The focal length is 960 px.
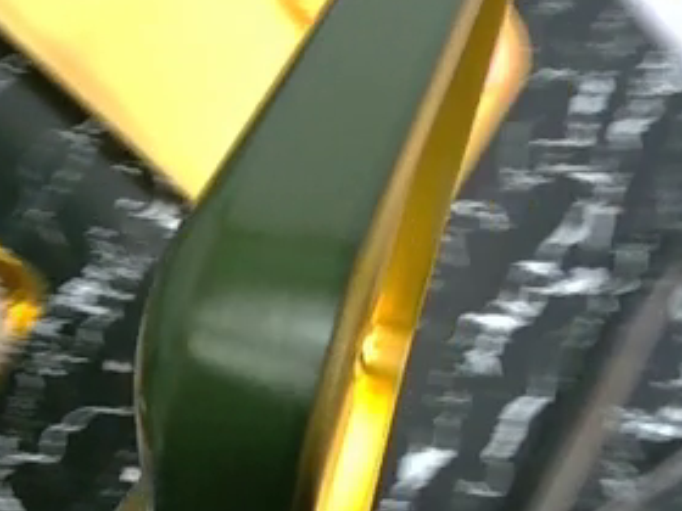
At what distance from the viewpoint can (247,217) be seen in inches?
3.08

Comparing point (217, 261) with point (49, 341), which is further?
point (49, 341)

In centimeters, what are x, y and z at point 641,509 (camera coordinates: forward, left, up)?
(56.5, -17.5, -14.9)

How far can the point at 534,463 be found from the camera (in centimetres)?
52.9

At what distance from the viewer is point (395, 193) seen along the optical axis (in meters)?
0.09

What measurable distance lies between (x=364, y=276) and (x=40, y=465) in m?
0.34

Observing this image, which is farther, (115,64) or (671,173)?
(671,173)

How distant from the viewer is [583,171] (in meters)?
0.60

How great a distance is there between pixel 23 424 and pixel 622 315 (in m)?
0.36

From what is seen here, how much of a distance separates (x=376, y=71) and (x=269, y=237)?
0.02 meters

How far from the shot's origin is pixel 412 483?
48.4 cm

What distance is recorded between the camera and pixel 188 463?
3.03 inches

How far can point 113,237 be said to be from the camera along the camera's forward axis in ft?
1.40

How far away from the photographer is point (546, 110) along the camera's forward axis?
59.2cm

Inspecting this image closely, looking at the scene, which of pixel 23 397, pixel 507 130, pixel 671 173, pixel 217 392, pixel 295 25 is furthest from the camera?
pixel 671 173

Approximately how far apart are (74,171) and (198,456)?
14.47 inches

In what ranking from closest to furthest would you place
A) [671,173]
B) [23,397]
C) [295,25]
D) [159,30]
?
[23,397] → [159,30] → [295,25] → [671,173]

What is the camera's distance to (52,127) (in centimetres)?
42.3

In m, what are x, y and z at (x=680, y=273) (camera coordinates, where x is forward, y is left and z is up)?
(0.626, -0.211, -0.013)

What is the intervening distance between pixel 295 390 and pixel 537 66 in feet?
1.80

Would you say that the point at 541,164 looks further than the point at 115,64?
Yes

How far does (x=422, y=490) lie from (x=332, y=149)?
1.393 ft

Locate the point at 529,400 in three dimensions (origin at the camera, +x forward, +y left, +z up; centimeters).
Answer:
(53.7, -10.3, -8.1)
